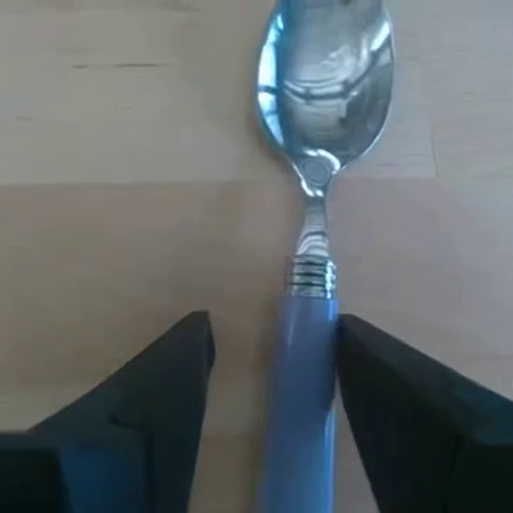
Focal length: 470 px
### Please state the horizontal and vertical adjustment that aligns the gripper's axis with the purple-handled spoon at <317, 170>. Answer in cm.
right by 0.8, then up by 3.6

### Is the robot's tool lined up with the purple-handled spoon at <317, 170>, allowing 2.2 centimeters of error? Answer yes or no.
no

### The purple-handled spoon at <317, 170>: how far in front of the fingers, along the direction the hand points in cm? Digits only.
1.3

